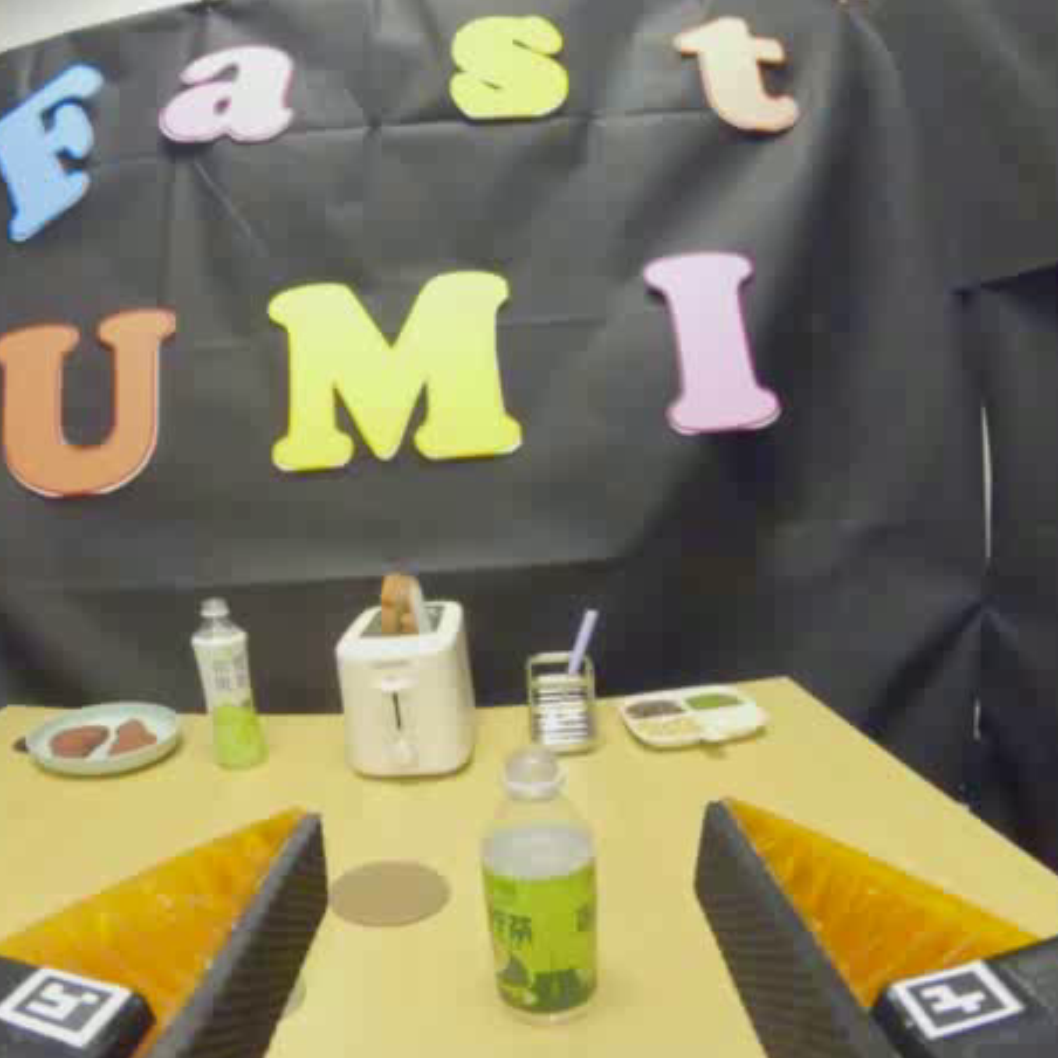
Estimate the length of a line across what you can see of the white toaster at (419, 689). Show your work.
Actual size: about 13.1 cm
Endpoints: (343, 700), (471, 682)
Size in pixels = sqrt((471 - 343)^2 + (700 - 682)^2) = 129 px
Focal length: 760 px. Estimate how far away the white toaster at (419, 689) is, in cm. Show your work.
Distance from the camera = focal length * actual size / size in pixels = 760 * 13.1 / 129 = 77.2 cm
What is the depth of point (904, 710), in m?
1.031
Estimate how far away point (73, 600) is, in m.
0.976
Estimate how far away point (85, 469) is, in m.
0.978
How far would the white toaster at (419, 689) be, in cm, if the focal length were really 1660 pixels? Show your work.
Distance from the camera = focal length * actual size / size in pixels = 1660 * 13.1 / 129 = 168.6 cm
